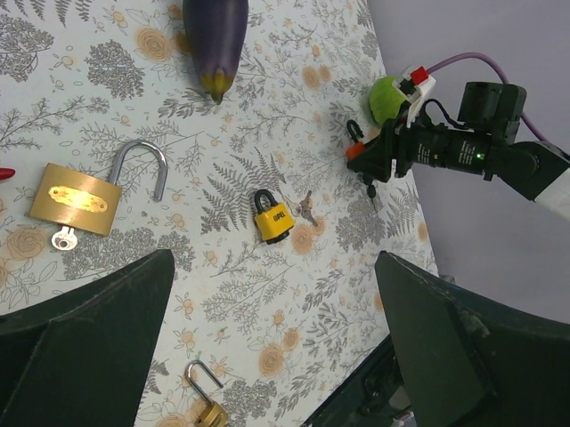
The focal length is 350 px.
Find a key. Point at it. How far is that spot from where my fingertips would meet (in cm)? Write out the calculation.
Where the fingertips would meet: pixel (274, 259), depth ≈ 14.9 cm
Key: pixel (64, 240), depth ≈ 31.0 cm
Ahead = object depth - fingertip depth = 31.0 - 14.9 = 16.1 cm
Right of the fingertips ≈ -19.0 cm
Down from the fingertips ≈ 0.3 cm
Total distance = √(ahead² + right² + down²) = √(16.1² + (-19.0)² + 0.3²) = 24.9 cm
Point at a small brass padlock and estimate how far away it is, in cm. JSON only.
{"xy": [212, 409], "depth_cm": 38.1}
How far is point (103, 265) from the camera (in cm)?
33.7
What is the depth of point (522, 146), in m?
0.420
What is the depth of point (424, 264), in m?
0.743
